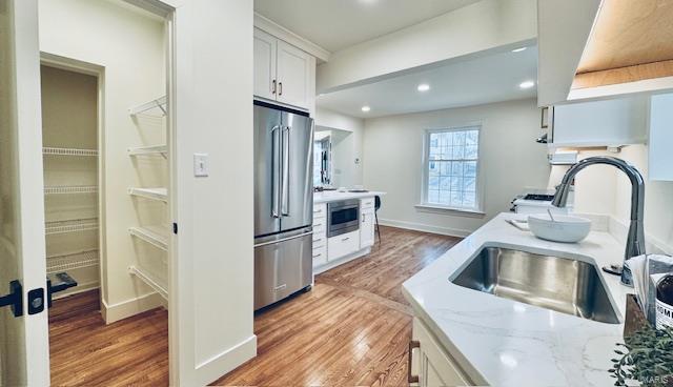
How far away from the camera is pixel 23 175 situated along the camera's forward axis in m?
0.66

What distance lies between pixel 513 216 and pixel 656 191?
110cm

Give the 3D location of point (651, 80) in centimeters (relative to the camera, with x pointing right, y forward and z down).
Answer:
(83, 74, -30)

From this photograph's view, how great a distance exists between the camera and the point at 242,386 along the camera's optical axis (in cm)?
162

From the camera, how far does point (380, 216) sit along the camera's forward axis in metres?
6.71

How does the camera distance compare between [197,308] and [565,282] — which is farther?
[197,308]

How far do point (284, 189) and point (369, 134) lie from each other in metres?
4.60

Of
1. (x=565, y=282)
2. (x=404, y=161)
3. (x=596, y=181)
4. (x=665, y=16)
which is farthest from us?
(x=404, y=161)

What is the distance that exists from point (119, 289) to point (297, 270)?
1.47m

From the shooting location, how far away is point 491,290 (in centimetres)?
132

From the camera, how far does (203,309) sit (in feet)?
5.23

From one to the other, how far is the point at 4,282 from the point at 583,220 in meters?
2.22

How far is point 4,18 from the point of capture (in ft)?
2.23

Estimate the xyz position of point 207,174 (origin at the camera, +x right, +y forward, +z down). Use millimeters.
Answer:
(-720, 1577, -109)

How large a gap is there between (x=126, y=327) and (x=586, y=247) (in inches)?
121

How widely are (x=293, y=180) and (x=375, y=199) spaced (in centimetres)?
228

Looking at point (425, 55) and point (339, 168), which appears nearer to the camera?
point (425, 55)

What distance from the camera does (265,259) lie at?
8.04 ft

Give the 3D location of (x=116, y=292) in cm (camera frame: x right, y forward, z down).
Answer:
(-181, 231, 82)

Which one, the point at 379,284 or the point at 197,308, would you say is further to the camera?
the point at 379,284

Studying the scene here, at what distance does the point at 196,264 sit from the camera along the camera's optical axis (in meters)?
1.54

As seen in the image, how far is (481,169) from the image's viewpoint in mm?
5312

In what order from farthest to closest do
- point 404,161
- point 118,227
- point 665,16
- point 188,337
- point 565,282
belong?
1. point 404,161
2. point 118,227
3. point 188,337
4. point 565,282
5. point 665,16
